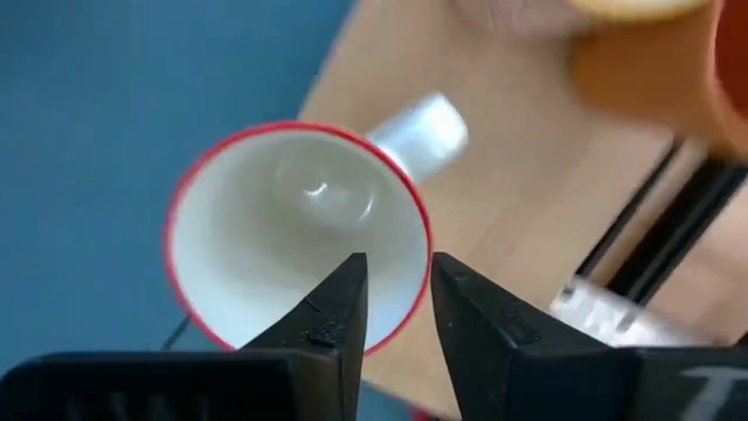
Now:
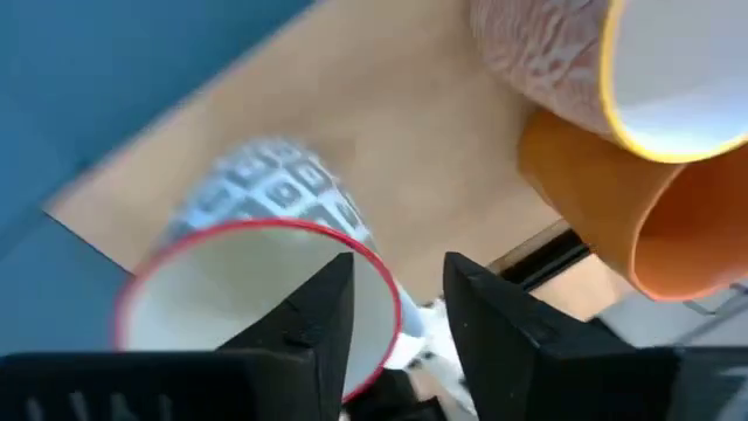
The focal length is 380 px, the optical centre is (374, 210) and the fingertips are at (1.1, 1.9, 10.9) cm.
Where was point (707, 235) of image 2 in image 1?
out of view
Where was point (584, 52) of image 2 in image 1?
out of view
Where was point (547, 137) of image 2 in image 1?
[588, 59]
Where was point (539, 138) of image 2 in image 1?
[584, 64]
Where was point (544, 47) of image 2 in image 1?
out of view
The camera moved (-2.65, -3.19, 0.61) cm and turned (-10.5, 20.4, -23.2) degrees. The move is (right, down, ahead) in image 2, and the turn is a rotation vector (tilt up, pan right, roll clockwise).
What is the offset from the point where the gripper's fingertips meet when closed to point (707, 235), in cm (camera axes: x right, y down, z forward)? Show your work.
Same point in image 1: out of view, so can't triangulate
Estimated depth ≈ 18.2 cm
Right of the camera ≈ 16.2 cm
Down from the camera ≈ 1.2 cm
Offset = (right, down, depth) − fingertips = (16.2, 1.2, 18.2) − (1.1, 1.9, 10.9) = (15.1, -0.7, 7.3) cm
Would closing now pinch that exact spot? no
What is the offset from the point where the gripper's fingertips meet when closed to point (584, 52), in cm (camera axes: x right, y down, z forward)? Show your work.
Same point in image 1: out of view, so can't triangulate
Estimated depth ≈ 10.7 cm
Right of the camera = (x − centre x) × depth / focal length = (584 − 374) × 10.7 / 380 = 5.9 cm
Down from the camera = (y − centre y) × depth / focal length = (52 − 210) × 10.7 / 380 = -4.4 cm
Offset = (right, down, depth) − fingertips = (5.9, -4.4, 10.7) − (1.1, 1.9, 10.9) = (4.8, -6.3, -0.2) cm
Would closing now pinch that exact spot? no
